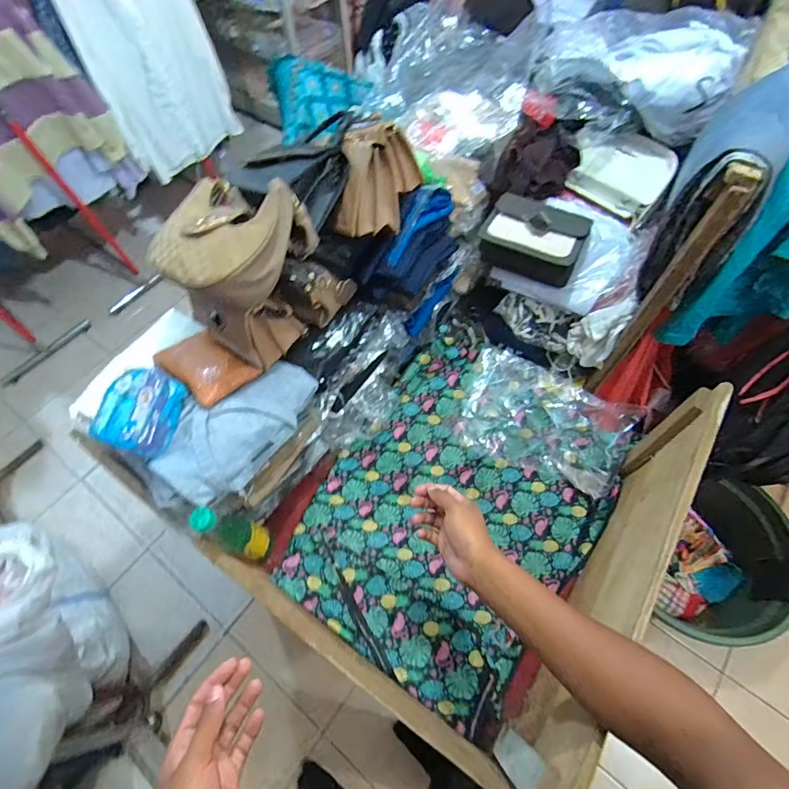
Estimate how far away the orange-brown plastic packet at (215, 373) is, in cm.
73.4
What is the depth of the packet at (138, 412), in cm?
67.9
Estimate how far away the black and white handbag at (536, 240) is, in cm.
85.5
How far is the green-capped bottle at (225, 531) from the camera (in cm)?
71.4
